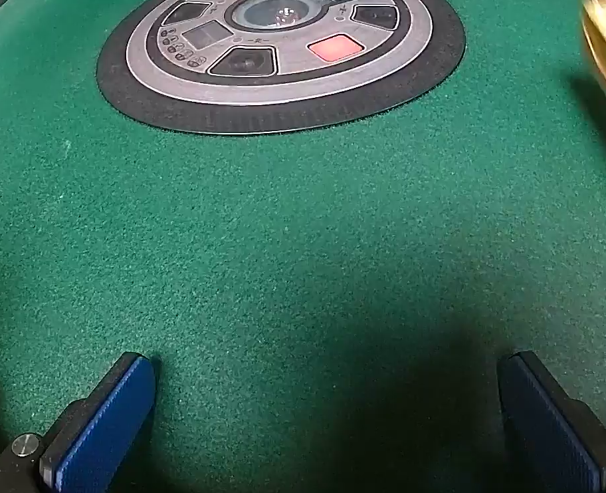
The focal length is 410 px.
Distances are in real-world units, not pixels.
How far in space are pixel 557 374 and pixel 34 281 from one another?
0.623 ft

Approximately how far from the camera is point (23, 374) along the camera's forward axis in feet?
0.38

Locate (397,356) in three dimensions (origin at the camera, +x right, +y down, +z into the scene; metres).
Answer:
(0.028, 0.033, 0.116)

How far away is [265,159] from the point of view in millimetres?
160

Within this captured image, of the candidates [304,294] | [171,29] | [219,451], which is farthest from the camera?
[171,29]

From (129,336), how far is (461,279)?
0.11 m

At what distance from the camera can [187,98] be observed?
0.18m

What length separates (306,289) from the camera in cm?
13.0

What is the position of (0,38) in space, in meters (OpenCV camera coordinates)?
(-0.293, -0.195, 0.272)

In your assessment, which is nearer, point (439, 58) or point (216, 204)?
point (216, 204)

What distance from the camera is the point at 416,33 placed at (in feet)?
0.68

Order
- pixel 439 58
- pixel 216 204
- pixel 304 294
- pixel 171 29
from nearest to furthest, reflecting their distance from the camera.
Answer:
pixel 304 294
pixel 216 204
pixel 439 58
pixel 171 29

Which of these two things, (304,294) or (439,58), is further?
(439,58)

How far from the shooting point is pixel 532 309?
120 millimetres

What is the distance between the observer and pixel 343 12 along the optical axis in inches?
8.68

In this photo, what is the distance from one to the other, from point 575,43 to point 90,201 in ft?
1.01

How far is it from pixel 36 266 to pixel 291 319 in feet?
0.35

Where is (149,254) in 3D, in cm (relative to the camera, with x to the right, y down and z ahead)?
(-5.5, 0.3, 13.9)

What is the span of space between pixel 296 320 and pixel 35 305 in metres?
0.10

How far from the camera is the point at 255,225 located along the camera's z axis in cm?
14.4

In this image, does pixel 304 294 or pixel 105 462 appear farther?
pixel 304 294

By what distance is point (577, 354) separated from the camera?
10.9 cm

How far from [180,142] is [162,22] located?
0.13 metres
